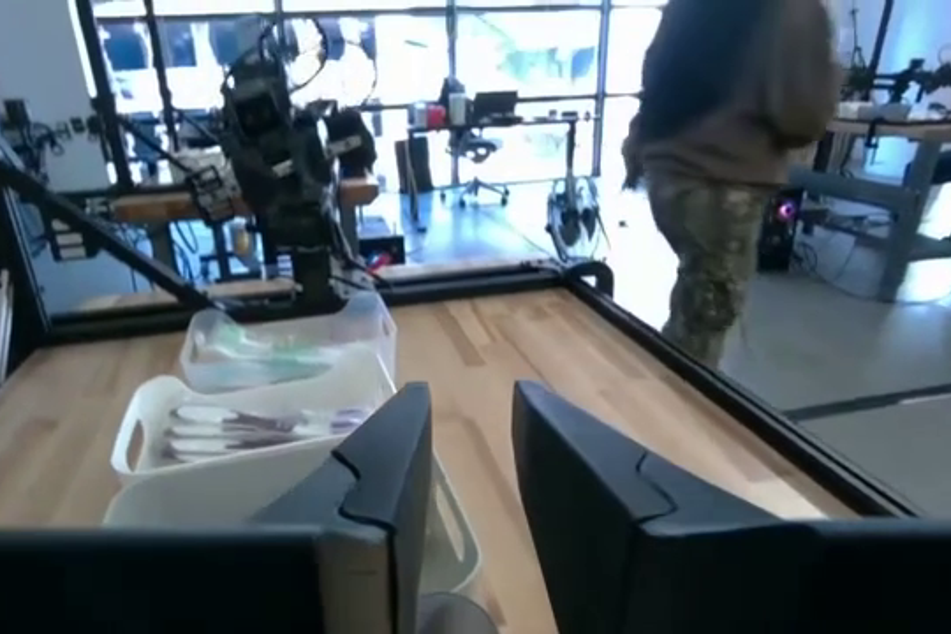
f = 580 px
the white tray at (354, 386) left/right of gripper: Left.
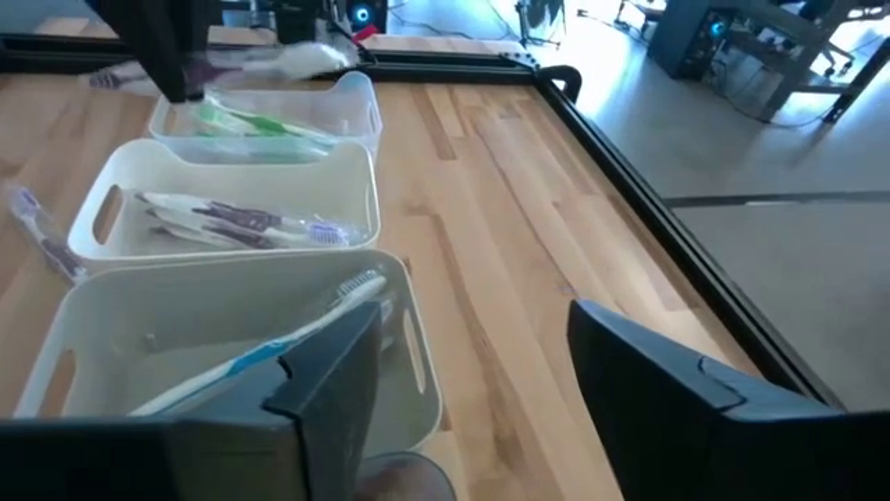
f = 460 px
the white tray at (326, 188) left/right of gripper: Left.
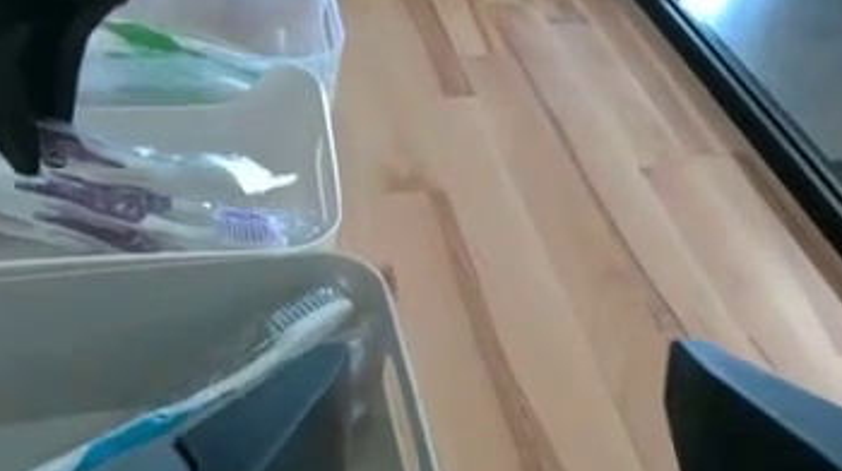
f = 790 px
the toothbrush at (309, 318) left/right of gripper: Left.
